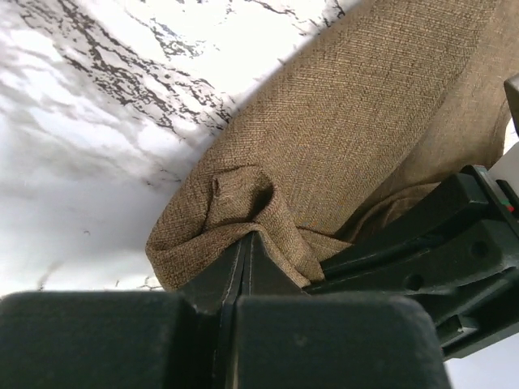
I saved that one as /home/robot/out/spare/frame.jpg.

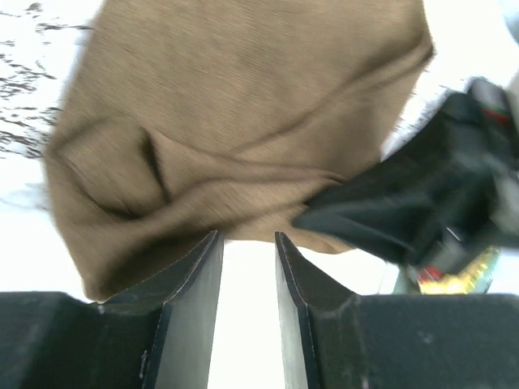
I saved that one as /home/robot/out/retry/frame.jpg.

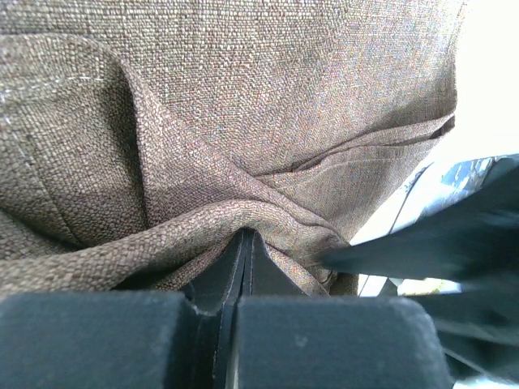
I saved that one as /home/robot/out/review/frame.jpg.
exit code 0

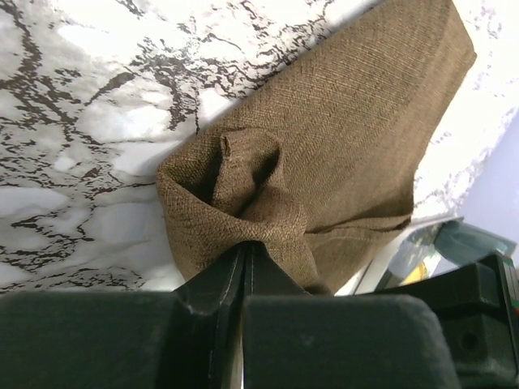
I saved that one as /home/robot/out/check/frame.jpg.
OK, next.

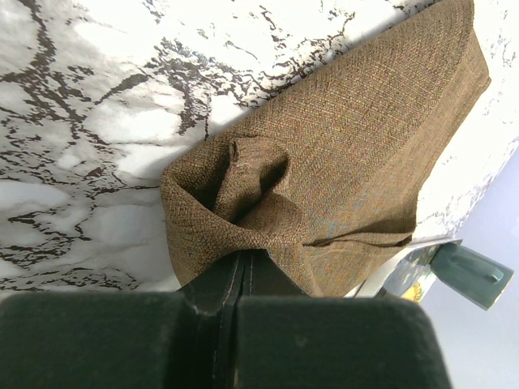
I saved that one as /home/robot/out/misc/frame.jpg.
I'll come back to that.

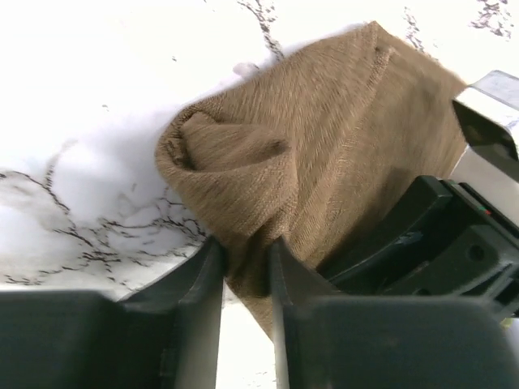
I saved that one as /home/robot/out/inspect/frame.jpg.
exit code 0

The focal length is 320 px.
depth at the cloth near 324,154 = 0.162 metres
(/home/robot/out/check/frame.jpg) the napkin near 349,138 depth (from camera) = 0.168 metres
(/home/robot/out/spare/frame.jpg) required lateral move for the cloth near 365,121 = right
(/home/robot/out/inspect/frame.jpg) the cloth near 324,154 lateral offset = right 0.038 metres
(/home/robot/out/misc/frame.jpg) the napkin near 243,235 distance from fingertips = 0.037 metres
